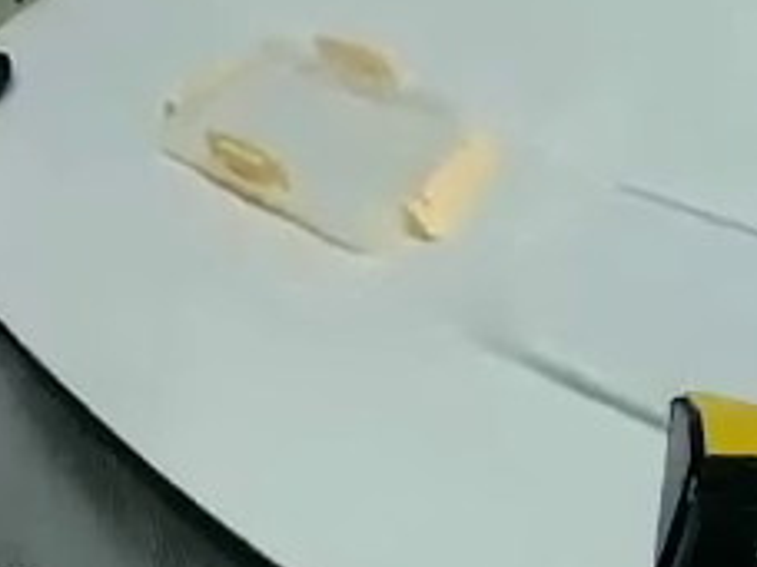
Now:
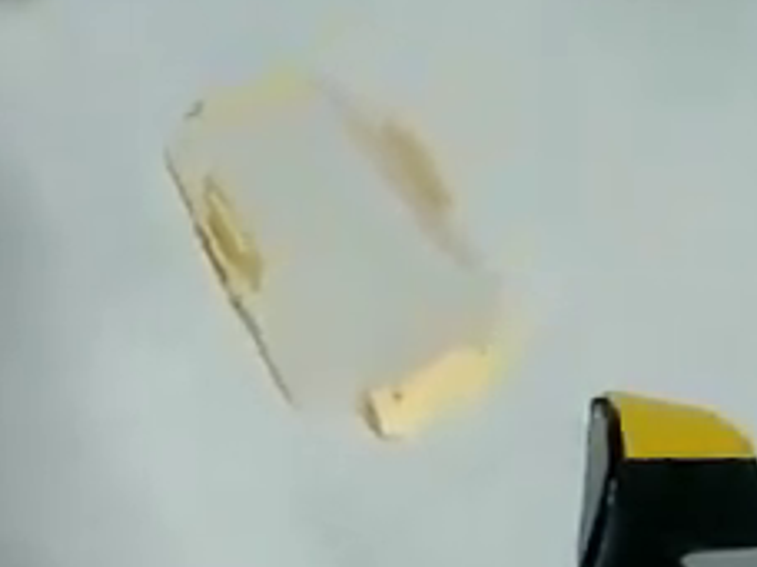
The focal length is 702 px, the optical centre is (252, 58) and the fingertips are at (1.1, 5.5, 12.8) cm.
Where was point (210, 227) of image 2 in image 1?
[228, 169]
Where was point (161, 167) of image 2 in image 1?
[162, 157]
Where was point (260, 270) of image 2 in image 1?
[282, 173]
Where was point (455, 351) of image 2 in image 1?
[451, 155]
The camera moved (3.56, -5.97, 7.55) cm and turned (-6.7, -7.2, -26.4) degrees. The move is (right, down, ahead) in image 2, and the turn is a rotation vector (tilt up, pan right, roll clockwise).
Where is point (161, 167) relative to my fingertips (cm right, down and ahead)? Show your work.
Same point in image 1: (162, 157)
Lens distortion: small
Corrected for the turn = (162, 157) rotated by (6.7, 7.2, 26.4) degrees = (233, 47)
Disparity in y = 47 - 167 = -120 px
Pixels from centre = 47 - 58 = -11 px
Depth = (focal length * move down - pixels from centre * move ahead) / disparity = (702 * (-5.97) - (-11) * 7.55) / (-120) = (-4190.94 - (-83.05)) / (-120) = -4107.89 / (-120) = 34.2 cm
Right of the camera = (x - centre x) * depth / focal length = (161 - 252) * 34.2 / 702 = -4.4 cm
Down from the camera = (y - centre y) * depth / focal length = (167 - 58) * 34.2 / 702 = 5.3 cm
Offset = (right, down, depth) - fingertips = (-4.4, 5.3, 34.2) - (1.1, 5.5, 12.8) = (-5.5, -0.2, 21.4) cm
If I closed now, would that point be between the fingertips? no
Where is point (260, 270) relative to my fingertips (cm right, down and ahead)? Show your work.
Same point in image 1: (282, 173)
Lens distortion: small
Corrected for the turn = (282, 173) rotated by (6.7, 7.2, 26.4) degrees = (331, 115)
Disparity in y = 115 - 270 = -155 px
Pixels from centre = 115 - 58 = 57 px
Depth = (focal length * move down - pixels from centre * move ahead) / disparity = (702 * (-5.97) - 57 * 7.55) / (-155) = (-4190.94 - 430.35) / (-155) = -4621.29 / (-155) = 29.8 cm
Right of the camera ~ 0.4 cm
Down from the camera ~ 9.3 cm
Offset = (right, down, depth) - fingertips = (0.4, 9.3, 29.8) - (1.1, 5.5, 12.8) = (-0.7, 3.8, 17.0) cm
If I closed now, would that point be between the fingertips? no
